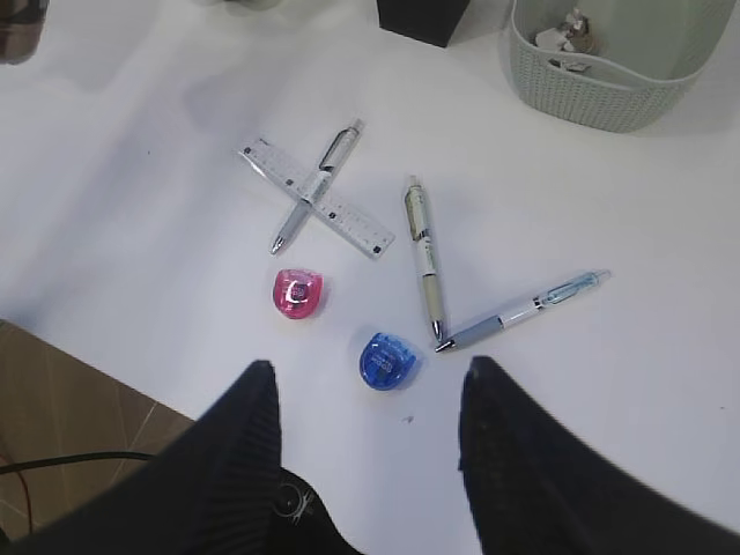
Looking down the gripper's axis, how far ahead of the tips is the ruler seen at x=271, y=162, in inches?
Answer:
16 in ahead.
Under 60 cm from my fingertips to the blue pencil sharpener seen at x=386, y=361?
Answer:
yep
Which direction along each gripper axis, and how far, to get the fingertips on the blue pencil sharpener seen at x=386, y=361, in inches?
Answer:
It's 1 in right, 7 in down and 10 in forward.
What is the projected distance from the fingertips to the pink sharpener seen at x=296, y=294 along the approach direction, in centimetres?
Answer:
Around 31 cm forward.
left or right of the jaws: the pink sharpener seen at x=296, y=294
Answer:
From what I can see, left.
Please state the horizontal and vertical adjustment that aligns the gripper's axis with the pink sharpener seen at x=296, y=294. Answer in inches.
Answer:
The alignment correction needed for the pink sharpener seen at x=296, y=294 in the gripper's frame is 2 in left and 6 in down.
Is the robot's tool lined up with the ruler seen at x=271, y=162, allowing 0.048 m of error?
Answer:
nope
